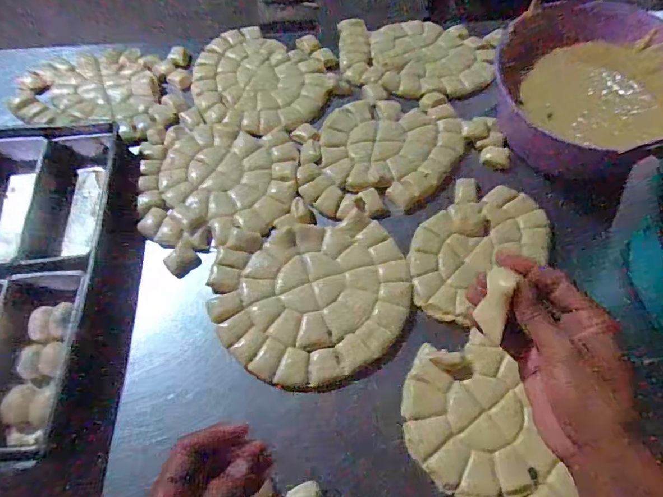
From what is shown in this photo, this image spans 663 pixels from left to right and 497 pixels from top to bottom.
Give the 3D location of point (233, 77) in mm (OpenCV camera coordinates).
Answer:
(-161, -281, 732)

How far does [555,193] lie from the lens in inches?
23.75

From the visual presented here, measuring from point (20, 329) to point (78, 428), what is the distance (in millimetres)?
146

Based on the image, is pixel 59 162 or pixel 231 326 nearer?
pixel 231 326

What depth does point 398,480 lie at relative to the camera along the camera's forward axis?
46.7cm

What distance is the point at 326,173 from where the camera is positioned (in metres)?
0.64

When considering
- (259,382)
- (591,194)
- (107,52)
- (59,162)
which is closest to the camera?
(259,382)

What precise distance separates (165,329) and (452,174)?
0.44 meters

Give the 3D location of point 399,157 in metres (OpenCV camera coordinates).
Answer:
(0.101, -0.134, 0.656)

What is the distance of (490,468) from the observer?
0.47 m

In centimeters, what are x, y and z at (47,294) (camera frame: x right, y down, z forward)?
(-35.2, 5.7, 55.3)

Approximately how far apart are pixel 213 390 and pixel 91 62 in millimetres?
600

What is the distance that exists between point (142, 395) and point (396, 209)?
0.39m

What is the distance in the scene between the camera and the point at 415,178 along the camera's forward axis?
2.087ft

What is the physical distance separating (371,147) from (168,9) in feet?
1.94

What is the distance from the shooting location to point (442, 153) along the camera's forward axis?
654 mm

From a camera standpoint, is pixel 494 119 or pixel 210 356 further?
pixel 494 119

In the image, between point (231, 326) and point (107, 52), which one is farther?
point (107, 52)

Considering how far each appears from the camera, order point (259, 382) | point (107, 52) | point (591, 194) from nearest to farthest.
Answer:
point (259, 382), point (591, 194), point (107, 52)

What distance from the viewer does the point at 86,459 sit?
47.1cm

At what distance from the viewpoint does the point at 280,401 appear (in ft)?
1.65

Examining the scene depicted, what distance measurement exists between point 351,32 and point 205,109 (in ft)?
0.96

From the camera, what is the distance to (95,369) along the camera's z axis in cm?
51.1
